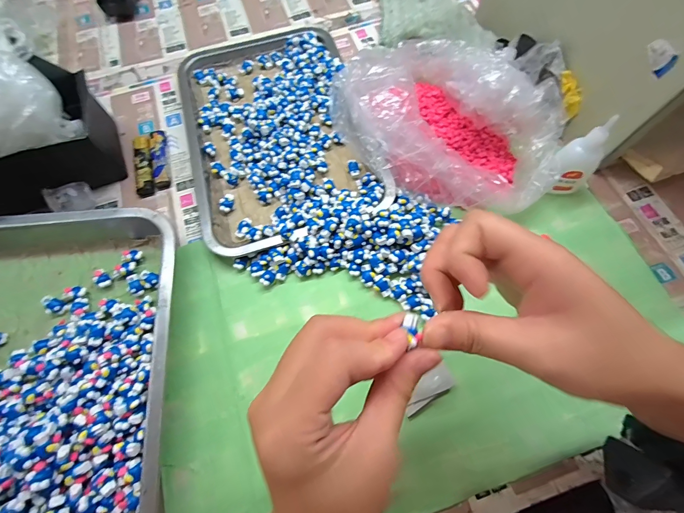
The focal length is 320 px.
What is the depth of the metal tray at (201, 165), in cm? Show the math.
Edges: (254, 38), (254, 254)
Physical size: about 26.4 cm
Apparent size = 254 - 38 = 216 px
Depth = focal length * physical size / apparent size = 320 * 26.4 / 216 = 39.1 cm
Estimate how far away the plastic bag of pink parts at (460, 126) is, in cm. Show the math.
Edges: (332, 124), (562, 124)
Physical size: about 24.2 cm
Apparent size = 562 - 332 = 230 px
Depth = focal length * physical size / apparent size = 320 * 24.2 / 230 = 33.7 cm
